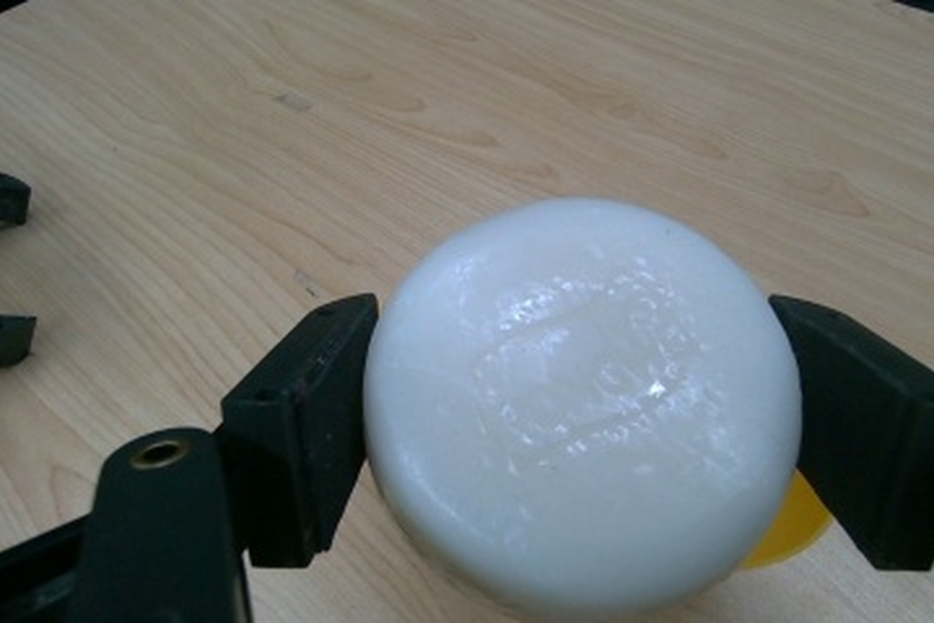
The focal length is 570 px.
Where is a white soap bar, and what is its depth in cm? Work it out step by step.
Pixel: (582, 382)
Edges: (367, 408), (797, 408)
Size in the image = 797 - 367 = 430 px
Real size ≈ 5.9 cm
Distance = focal length * real size / size in the image = 570 * 5.9 / 430 = 7.8 cm
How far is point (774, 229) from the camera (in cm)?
24.4
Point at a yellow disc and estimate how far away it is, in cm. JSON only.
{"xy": [800, 523], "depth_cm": 12.7}
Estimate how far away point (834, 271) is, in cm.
23.2
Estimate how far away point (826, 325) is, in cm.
8.4
